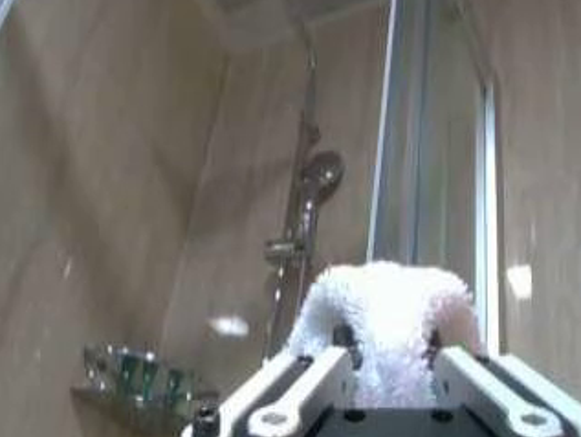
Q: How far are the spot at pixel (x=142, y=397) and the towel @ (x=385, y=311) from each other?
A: Around 1.2 m, point to point.
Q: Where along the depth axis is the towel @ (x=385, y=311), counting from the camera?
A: 0.2 m from the camera.
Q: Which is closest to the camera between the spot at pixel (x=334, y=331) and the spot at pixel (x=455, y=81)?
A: The spot at pixel (x=334, y=331) is nearer.
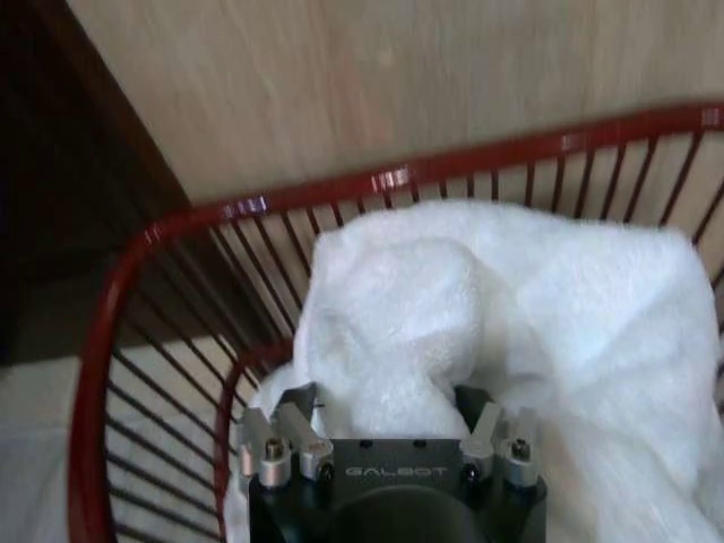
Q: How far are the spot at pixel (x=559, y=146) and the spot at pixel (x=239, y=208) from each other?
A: Around 0.2 m, point to point.
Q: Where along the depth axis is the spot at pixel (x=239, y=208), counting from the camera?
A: 0.3 m from the camera.
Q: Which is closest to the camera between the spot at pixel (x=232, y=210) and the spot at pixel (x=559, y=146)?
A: The spot at pixel (x=559, y=146) is nearer.
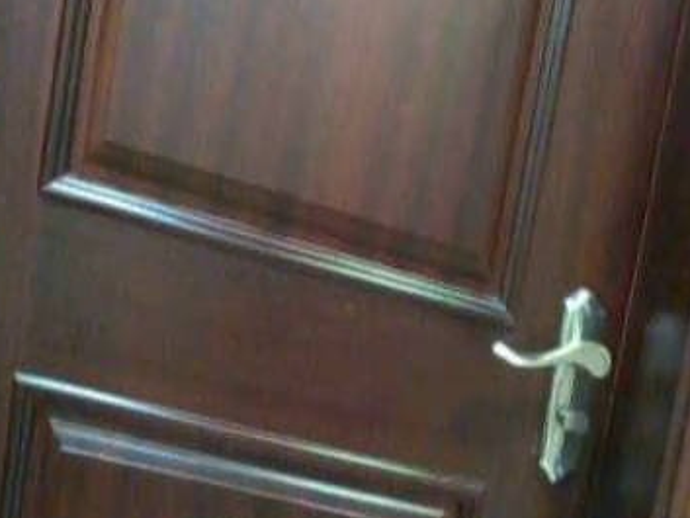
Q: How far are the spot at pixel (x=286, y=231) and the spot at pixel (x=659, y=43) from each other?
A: Around 0.4 m, point to point.
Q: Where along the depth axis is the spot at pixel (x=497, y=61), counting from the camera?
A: 0.6 m from the camera.
